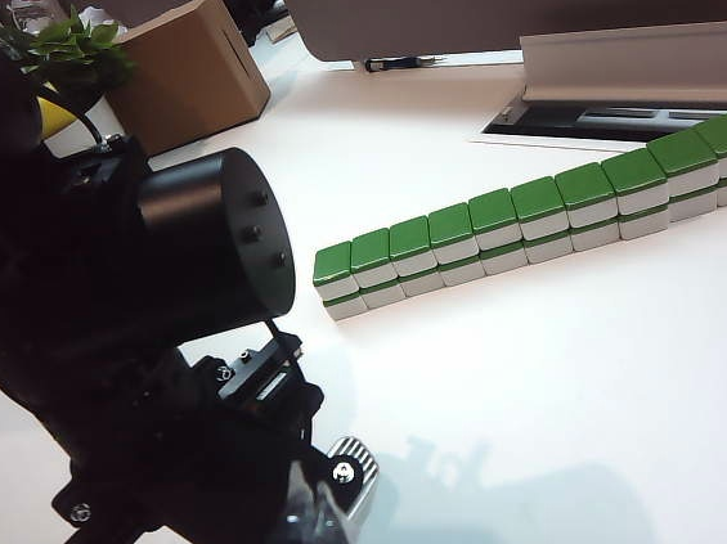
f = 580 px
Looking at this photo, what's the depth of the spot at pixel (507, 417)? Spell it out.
thirty-six centimetres

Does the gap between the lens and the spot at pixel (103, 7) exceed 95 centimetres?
yes

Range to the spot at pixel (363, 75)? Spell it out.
eighty-seven centimetres

